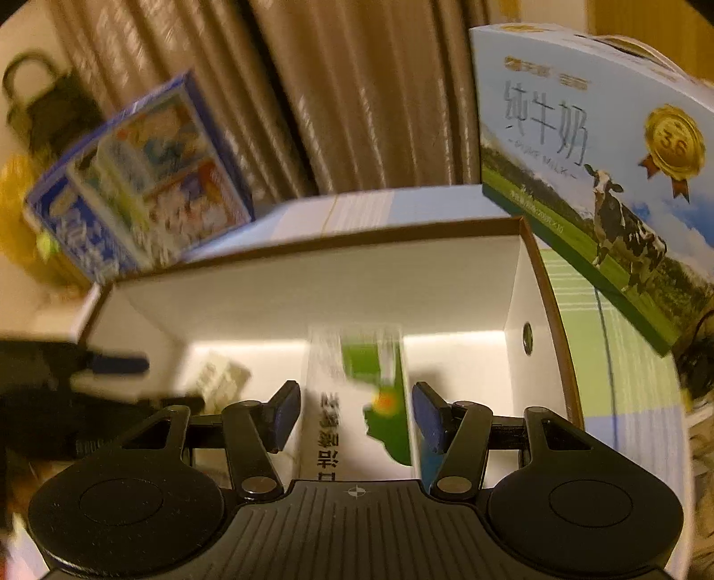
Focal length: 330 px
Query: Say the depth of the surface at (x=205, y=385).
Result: It's about 10.3 inches away.
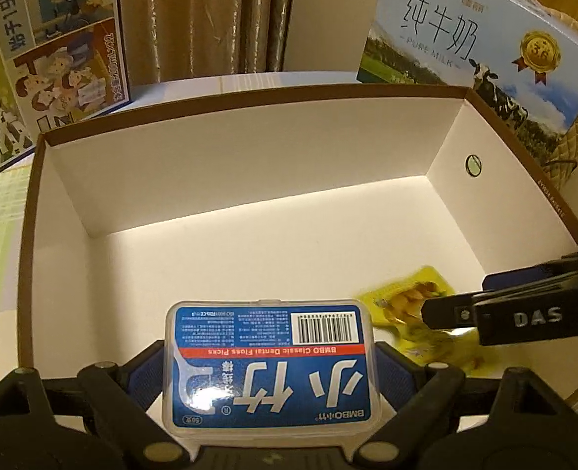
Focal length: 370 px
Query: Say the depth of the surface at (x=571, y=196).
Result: It's about 28.6 inches away.
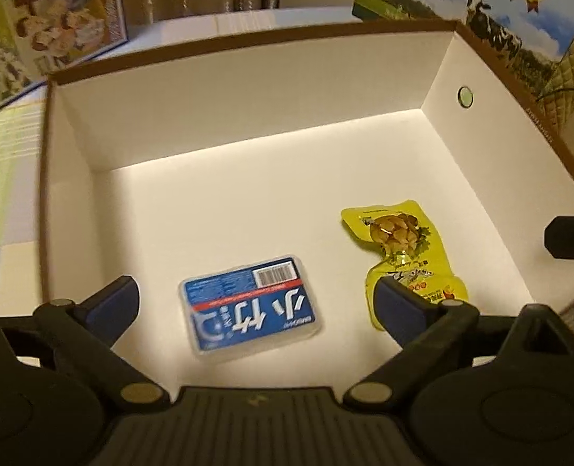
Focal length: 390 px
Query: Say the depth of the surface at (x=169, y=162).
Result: It's about 12.7 inches away.
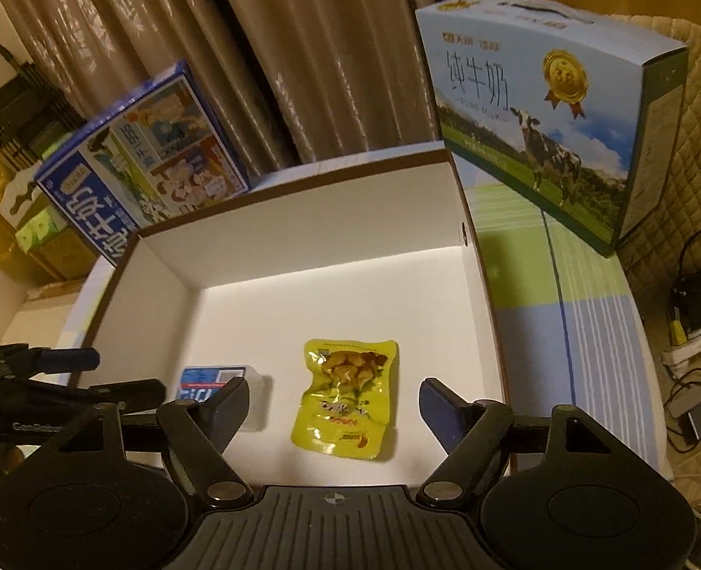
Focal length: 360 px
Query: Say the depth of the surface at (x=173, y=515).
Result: It's about 1.8 inches away.
